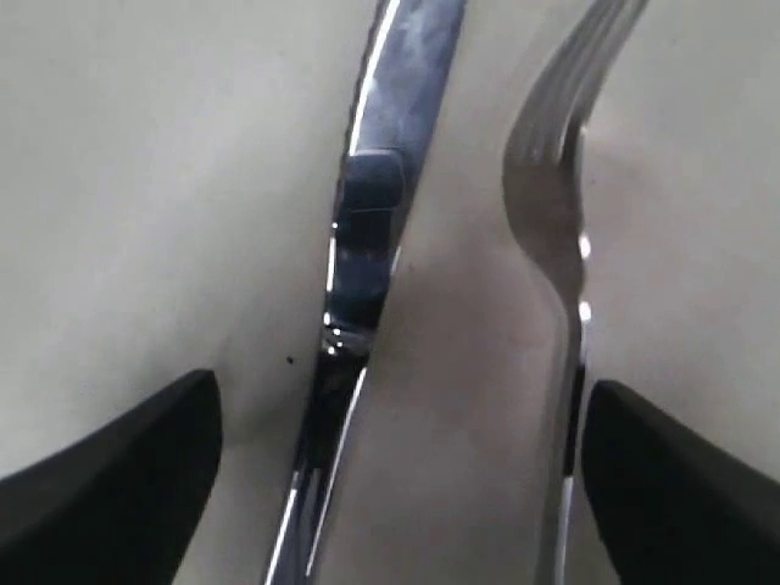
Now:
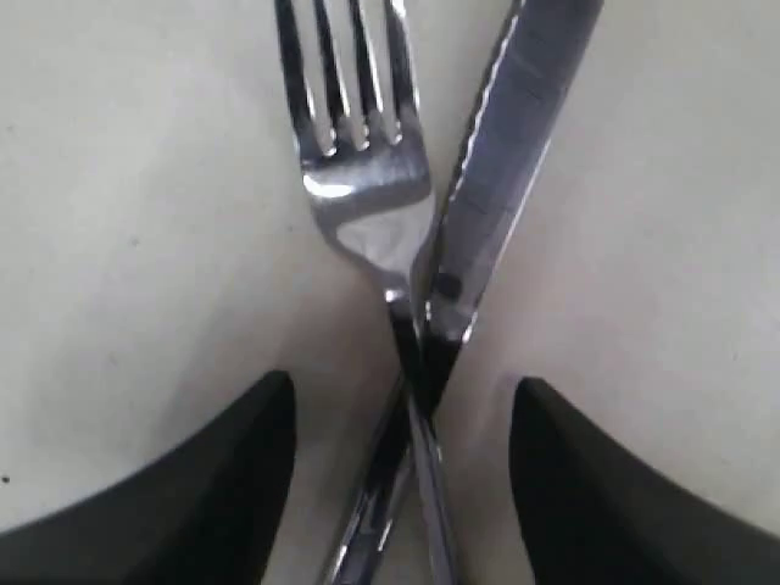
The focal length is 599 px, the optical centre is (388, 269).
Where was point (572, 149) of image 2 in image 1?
out of view
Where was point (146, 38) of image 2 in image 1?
out of view
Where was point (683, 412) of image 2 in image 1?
out of view
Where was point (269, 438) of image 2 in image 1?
on the gripper
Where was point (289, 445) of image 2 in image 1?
on the gripper
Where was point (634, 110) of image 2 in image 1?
out of view
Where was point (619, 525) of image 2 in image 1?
on the gripper
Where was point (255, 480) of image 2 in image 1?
on the gripper
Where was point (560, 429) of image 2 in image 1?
on the gripper
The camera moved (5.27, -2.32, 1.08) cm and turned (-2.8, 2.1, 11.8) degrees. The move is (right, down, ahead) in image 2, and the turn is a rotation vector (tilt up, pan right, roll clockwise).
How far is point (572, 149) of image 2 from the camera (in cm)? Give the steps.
In image 1: out of view, so can't triangulate
Depth ~ 12.8 cm
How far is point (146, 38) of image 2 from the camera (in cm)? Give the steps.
In image 1: out of view, so can't triangulate
Depth ~ 11.1 cm
